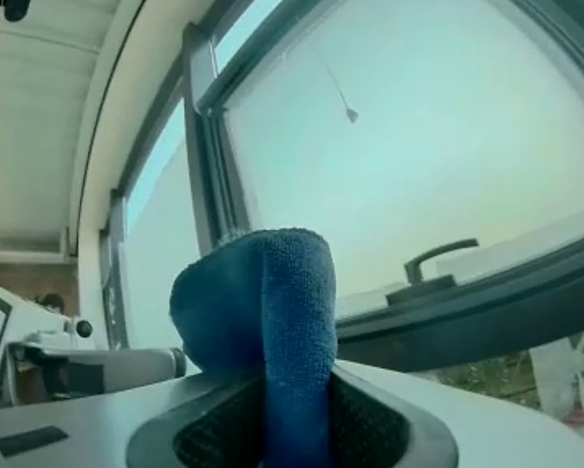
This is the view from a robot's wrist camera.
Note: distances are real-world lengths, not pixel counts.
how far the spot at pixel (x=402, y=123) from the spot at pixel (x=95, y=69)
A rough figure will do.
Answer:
178 centimeters
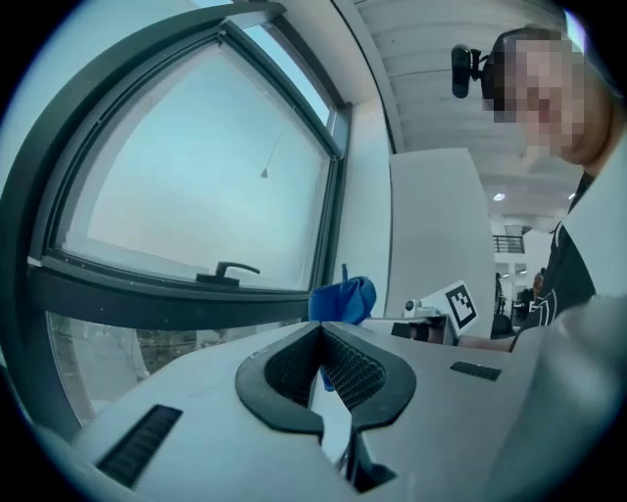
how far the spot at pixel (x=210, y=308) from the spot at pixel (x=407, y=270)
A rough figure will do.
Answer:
67 centimeters
